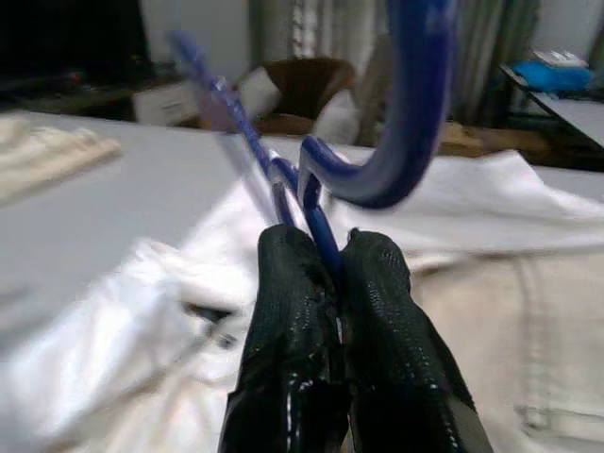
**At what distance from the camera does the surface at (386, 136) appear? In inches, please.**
2.5in

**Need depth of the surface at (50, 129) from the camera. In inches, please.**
26.9in

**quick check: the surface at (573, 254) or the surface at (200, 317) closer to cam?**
the surface at (573, 254)

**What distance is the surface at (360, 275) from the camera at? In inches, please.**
3.1in

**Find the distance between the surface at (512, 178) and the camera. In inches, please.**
9.8in

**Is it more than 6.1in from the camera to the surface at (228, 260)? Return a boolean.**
true

